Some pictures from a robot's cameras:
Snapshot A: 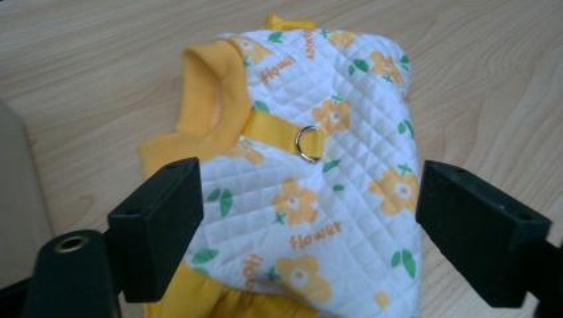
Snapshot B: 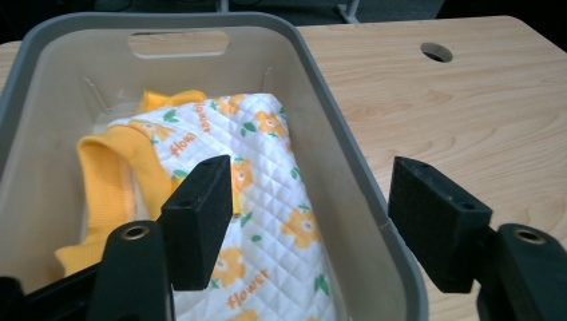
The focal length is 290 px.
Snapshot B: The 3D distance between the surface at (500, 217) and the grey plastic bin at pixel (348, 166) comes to 194 millimetres.
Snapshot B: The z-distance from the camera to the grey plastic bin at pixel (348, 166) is 183 millimetres.
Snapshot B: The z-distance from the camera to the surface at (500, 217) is 272 millimetres.
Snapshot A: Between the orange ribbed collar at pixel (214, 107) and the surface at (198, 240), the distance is 98 millimetres.
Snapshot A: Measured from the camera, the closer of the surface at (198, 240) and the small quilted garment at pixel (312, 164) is the surface at (198, 240).
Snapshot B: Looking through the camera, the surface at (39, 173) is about 174 millimetres away.
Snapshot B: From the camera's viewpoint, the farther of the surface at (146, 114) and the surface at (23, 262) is the surface at (146, 114).
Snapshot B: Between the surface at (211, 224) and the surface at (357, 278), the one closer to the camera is the surface at (211, 224).
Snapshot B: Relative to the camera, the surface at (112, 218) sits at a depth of 199 millimetres.
